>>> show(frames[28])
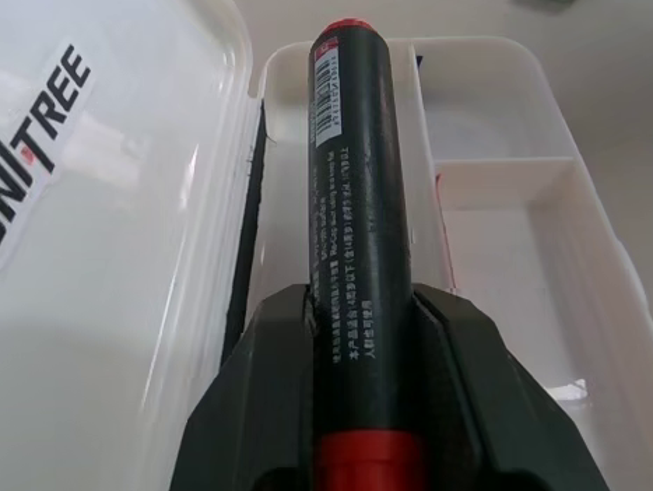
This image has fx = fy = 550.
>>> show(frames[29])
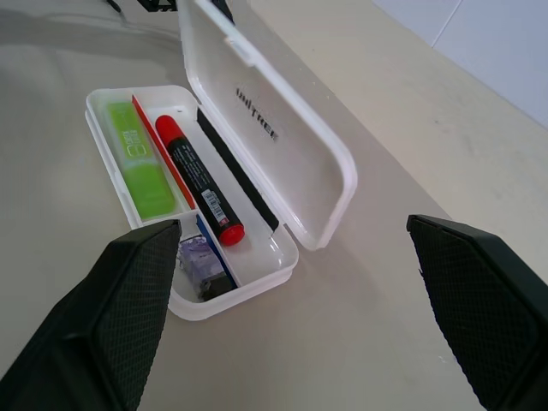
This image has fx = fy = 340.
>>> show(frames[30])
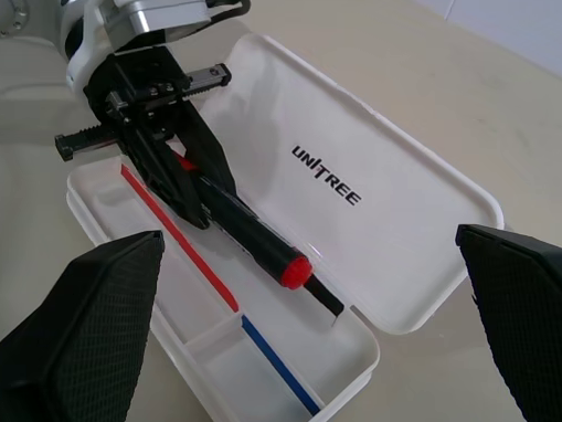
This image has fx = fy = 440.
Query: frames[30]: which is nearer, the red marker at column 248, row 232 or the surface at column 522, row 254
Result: Looking at the red marker at column 248, row 232 and the surface at column 522, row 254, the camera sits closer to the surface at column 522, row 254.
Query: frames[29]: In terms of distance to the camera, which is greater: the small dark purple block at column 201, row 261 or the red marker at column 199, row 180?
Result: Between the small dark purple block at column 201, row 261 and the red marker at column 199, row 180, the greater distance from the camera belongs to the red marker.
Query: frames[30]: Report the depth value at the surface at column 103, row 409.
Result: The range from the camera to the surface at column 103, row 409 is 2.7 inches.
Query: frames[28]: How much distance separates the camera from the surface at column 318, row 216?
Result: Relative to the camera, the surface at column 318, row 216 sits at a depth of 4.1 inches.
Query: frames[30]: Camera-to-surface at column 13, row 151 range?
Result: The surface at column 13, row 151 sits 11.8 inches from the camera.
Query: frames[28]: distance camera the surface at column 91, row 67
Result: In camera coordinates, the surface at column 91, row 67 has a depth of 4.6 inches.
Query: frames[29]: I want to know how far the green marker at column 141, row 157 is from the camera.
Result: The estimated depth of the green marker at column 141, row 157 from the camera is 9.9 inches.
